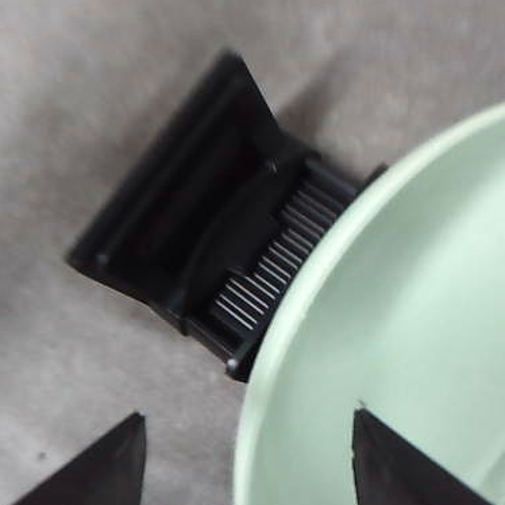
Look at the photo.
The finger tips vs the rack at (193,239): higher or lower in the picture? lower
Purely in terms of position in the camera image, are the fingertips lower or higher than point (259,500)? higher
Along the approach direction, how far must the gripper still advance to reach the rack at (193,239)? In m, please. ~0.177 m
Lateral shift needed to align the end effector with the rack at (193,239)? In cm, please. 2.6 cm to the left
